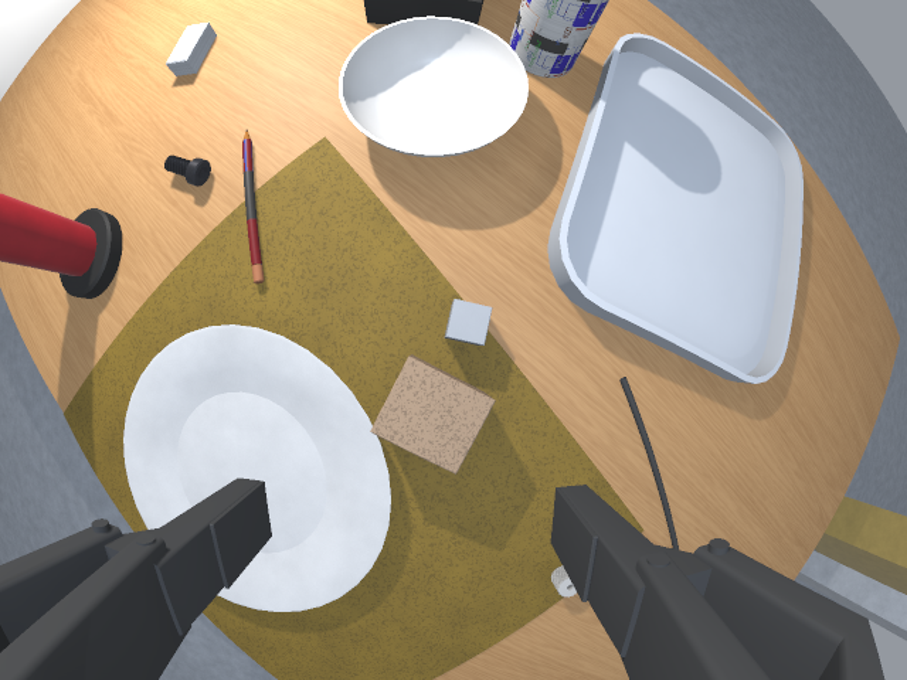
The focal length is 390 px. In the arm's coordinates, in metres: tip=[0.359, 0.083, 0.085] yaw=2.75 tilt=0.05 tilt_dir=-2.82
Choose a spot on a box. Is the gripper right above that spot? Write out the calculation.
Box: at (432, 414)
Spot straight below the gripper: (416, 428)
Offset right in the image ≈ 0.010 m
Offset up in the image ≈ 0.010 m
Image right, in the arm's axes = (cos(yaw), sin(yaw)) = (cos(2.75), sin(2.75)) = (-0.924, 0.382)
Image up, in the arm's axes = (-sin(yaw), cos(yaw)) = (-0.382, -0.924)
Move = offset right × image right + offset up × image up = 0.010 × (-0.924, 0.382) + 0.010 × (-0.382, -0.924) = (-0.013, -0.005) m
Target = tip + move = (0.359, 0.083) + (-0.013, -0.005) = (0.346, 0.078) m
Length of the move = √((-0.013)² + (-0.005)²) = 0.014 m
Lined up (within 0.02 m)? 0.014 < 0.02, so yes
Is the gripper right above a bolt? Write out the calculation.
Bolt: at (189, 169)
Spot straight below the gripper: (416, 428)
Offset right in the image ≈ -0.203 m
Offset up in the image ≈ 0.201 m
Image right, in the arm's axes = (cos(yaw), sin(yaw)) = (cos(2.75), sin(2.75)) = (-0.924, 0.382)
Image up, in the arm's axes = (-sin(yaw), cos(yaw)) = (-0.382, -0.924)
Move = offset right × image right + offset up × image up = -0.203 × (-0.924, 0.382) + 0.201 × (-0.382, -0.924) = (0.111, -0.263) m
Target = tip + move = (0.359, 0.083) + (0.111, -0.263) = (0.470, -0.180) m
Length of the move = √(0.111² + (-0.263)²) = 0.285 m
Lined up (within 0.02 m)? 0.285 ≥ 0.02, so no
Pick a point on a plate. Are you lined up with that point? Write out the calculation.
Plate: at (269, 435)
Spot straight below the gripper: (416, 428)
Offset right in the image ≈ -0.119 m
Offset up in the image ≈ -0.020 m
Image right, in the arm's axes = (cos(yaw), sin(yaw)) = (cos(2.75), sin(2.75)) = (-0.924, 0.382)
Image up, in the arm's axes = (-sin(yaw), cos(yaw)) = (-0.382, -0.924)
Move = offset right × image right + offset up × image up = -0.119 × (-0.924, 0.382) + (-0.020) × (-0.382, -0.924) = (0.118, -0.027) m
Target = tip + move = (0.359, 0.083) + (0.118, -0.027) = (0.477, 0.056) m
Length of the move = √(0.118² + (-0.027)²) = 0.121 m
Lined up (within 0.02 m)? 0.121 ≥ 0.02, so no
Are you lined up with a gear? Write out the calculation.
Gear: at (563, 582)
Spot straight below the gripper: (416, 428)
Offset right in the image ≈ 0.118 m
Offset up in the image ≈ -0.147 m
Image right, in the arm's axes = (cos(yaw), sin(yaw)) = (cos(2.75), sin(2.75)) = (-0.924, 0.382)
Image up, in the arm's axes = (-sin(yaw), cos(yaw)) = (-0.382, -0.924)
Move = offset right × image right + offset up × image up = 0.118 × (-0.924, 0.382) + (-0.147) × (-0.382, -0.924) = (-0.053, 0.181) m
Target = tip + move = (0.359, 0.083) + (-0.053, 0.181) = (0.306, 0.264) m
Length of the move = √((-0.053)² + 0.181²) = 0.189 m
Lined up (within 0.02 m)? 0.189 ≥ 0.02, so no
